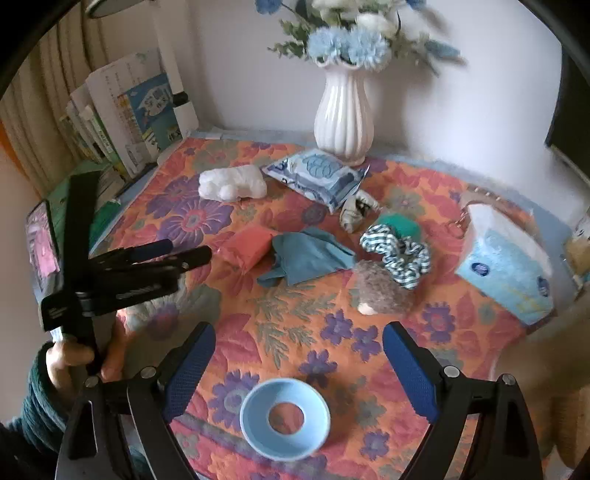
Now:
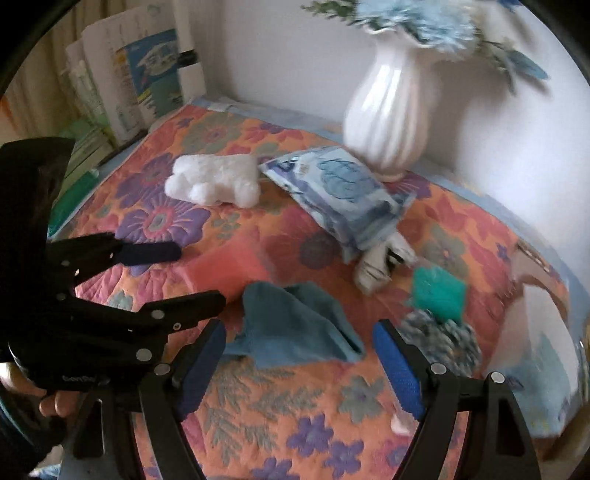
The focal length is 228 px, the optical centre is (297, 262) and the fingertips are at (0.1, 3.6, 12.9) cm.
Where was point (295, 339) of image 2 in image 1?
[311, 257]
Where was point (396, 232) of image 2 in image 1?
[362, 190]
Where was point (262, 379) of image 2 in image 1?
[294, 294]
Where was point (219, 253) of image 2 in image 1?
[248, 228]
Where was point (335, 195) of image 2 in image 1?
[317, 176]
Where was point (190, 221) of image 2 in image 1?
[220, 214]
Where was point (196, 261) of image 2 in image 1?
[232, 238]
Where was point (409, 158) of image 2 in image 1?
[364, 146]
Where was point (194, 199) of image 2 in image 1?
[223, 197]
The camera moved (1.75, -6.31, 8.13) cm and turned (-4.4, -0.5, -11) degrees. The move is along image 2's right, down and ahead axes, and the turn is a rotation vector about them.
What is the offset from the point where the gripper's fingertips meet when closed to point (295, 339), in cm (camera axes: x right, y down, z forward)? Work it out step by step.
Same point in image 1: (311, 257)
Lens distortion: small
With the camera's turn undone = (311, 257) rotated by (4.4, 0.5, 11) degrees = (315, 242)
Parallax in y = 242 − 339 = -97 px
Pixels from centre = 242 − 262 = -20 px
Depth = (focal length × move down − pixels from centre × move ahead) ÷ parallax = (228 × (-6.31) − (-20) × 8.13) ÷ (-97) = (-1438.68 − (-162.6)) ÷ (-97) = -1276.08 ÷ (-97) = 13.2 cm
Right of the camera ≈ -0.1 cm
Down from the camera ≈ 4.7 cm
From the fingertips = (right, down, depth) − fingertips = (-0.1, 4.7, 13.2) − (0.1, 3.6, 12.9) = (-0.2, 1.1, 0.3) cm
If I closed now, would that point be between the fingertips? maybe
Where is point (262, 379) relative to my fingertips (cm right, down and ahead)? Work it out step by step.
Same point in image 1: (294, 294)
Lens distortion: too large to triangulate
Depth by eye ≈ 13.3 cm
Right of the camera ≈ -2.3 cm
Down from the camera ≈ 7.6 cm
From the fingertips = (right, down, depth) − fingertips = (-2.3, 7.6, 13.3) − (0.1, 3.6, 12.9) = (-2.4, 4.0, 0.4) cm
If I closed now, would that point be between the fingertips? no
